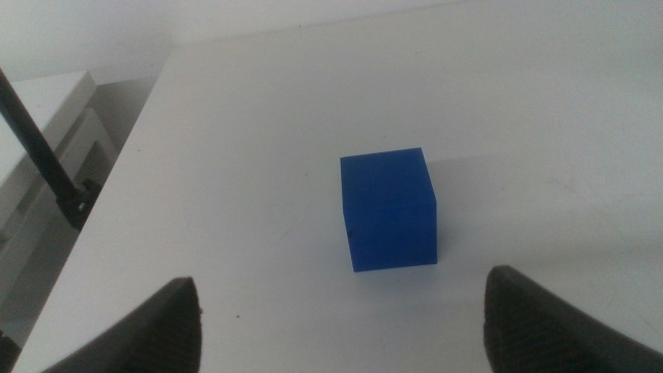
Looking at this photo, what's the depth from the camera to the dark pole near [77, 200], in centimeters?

44.3 centimeters

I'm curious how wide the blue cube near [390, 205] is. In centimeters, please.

4.5 centimeters

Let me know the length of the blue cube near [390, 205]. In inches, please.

2.5 inches

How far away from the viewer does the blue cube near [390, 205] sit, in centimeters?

23.2 centimeters

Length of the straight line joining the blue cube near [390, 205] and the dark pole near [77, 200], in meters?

0.340 meters

